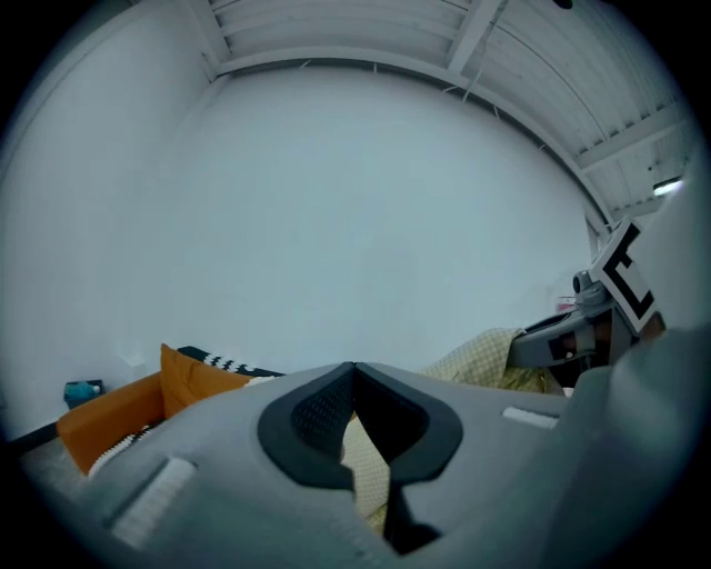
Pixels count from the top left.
- What's the depth of the surface at (492, 235) in this frame, in inches?
- around 29.6 in
- Distance of the surface at (346, 168) from the lens, in inches?
- around 28.1 in
- Not the pixel distance, the real one: how far is the surface at (389, 389) from the surface at (344, 156), in inches?
- around 36.5 in
- How far back from the lens is the surface at (356, 129), in inches?
- around 28.8 in
